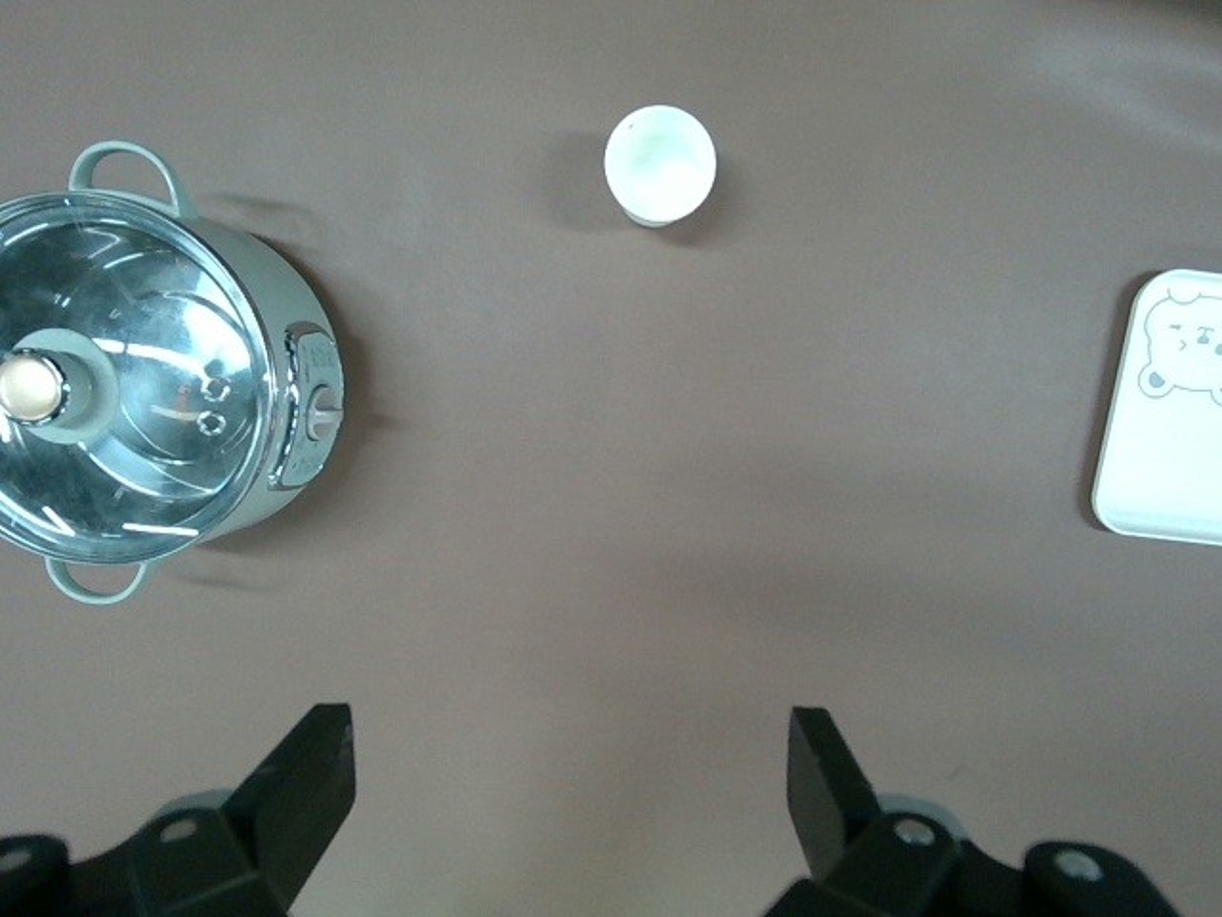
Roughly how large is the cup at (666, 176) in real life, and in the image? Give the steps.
Actual size ≈ 7.8 cm
Edge pixels: (634, 111), (685, 214)
Apparent size = √((685 - 634)² + (214 - 111)²) = 115 px
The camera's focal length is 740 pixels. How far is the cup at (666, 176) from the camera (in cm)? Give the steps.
Distance = focal length × actual size / apparent size = 740 × 7.8 / 115 = 50.2 cm
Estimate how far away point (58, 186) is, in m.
0.584
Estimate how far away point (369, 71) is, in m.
0.575
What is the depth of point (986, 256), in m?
0.599
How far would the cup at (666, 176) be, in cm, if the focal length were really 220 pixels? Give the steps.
Distance = focal length × actual size / apparent size = 220 × 7.8 / 115 = 14.9 cm
